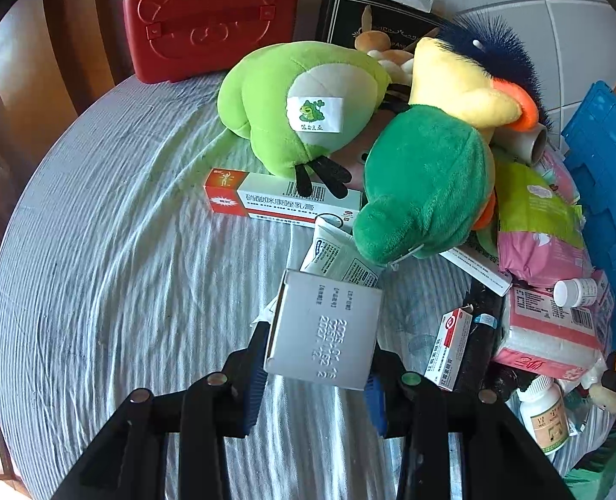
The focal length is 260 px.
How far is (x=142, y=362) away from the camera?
0.171 metres

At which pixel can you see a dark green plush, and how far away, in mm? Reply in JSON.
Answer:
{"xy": [427, 192], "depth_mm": 132}

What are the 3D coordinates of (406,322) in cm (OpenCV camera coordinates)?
(8.8, 6.4, 21.6)

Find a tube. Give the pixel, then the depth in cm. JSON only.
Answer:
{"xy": [337, 256], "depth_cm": 21.0}

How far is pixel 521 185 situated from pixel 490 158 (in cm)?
8.3

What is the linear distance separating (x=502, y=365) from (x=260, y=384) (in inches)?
9.04

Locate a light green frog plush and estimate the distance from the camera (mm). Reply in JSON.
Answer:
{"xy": [303, 102], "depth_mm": 152}

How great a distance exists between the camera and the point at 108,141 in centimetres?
28.9

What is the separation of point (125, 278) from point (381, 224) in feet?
0.736

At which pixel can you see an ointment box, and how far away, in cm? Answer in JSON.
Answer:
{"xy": [286, 198], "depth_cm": 21.2}

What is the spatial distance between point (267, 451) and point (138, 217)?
9.88 inches

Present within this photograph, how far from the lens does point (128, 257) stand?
0.695 feet

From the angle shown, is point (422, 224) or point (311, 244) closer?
point (422, 224)

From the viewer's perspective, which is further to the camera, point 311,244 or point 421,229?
point 311,244

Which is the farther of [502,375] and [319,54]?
[502,375]

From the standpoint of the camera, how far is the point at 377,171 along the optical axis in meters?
0.159

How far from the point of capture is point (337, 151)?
7.73 inches

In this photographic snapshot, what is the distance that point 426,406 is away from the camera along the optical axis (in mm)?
62

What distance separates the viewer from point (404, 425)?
0.062 metres

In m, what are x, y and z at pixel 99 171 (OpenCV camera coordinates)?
(-0.282, -0.111, 0.260)

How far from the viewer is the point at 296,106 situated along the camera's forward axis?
155 millimetres

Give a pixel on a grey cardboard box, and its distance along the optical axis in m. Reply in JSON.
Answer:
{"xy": [327, 330], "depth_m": 0.081}

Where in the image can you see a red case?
[209, 21]
